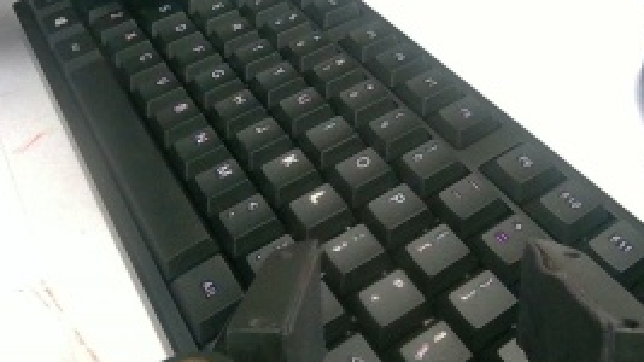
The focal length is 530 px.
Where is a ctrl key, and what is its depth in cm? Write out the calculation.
Pixel: (208, 293)
Endpoints: (183, 314), (238, 283)
Size in the image = √((238 - 183)² + (314 - 283)²) = 63 px
Physical size ≈ 1.6 cm
Depth = focal length × physical size / size in the image = 530 × 1.6 / 63 = 13.5 cm
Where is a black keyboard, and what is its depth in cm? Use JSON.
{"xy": [276, 126], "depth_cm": 17.7}
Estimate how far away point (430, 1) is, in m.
0.25
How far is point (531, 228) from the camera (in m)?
0.15
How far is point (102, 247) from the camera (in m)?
0.18
